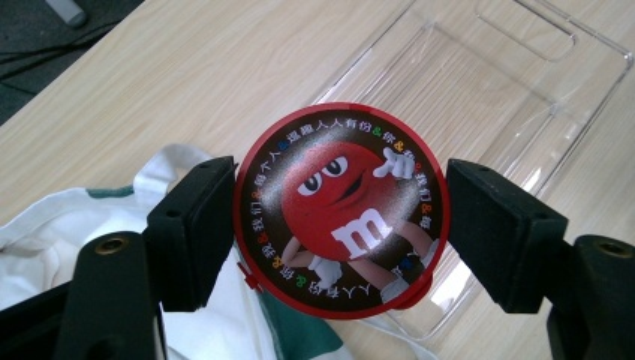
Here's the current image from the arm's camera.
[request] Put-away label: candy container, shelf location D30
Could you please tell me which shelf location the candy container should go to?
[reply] The candy container should go to shelf location D30.
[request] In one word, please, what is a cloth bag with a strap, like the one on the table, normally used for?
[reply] Carrying
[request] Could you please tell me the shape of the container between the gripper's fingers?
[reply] The container is round.
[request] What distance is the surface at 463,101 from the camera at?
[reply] Somewhere near 31.5 cm.
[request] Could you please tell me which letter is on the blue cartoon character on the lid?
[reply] The cartoon character is actually red rather than blue, and it has a white letter "m" on it.
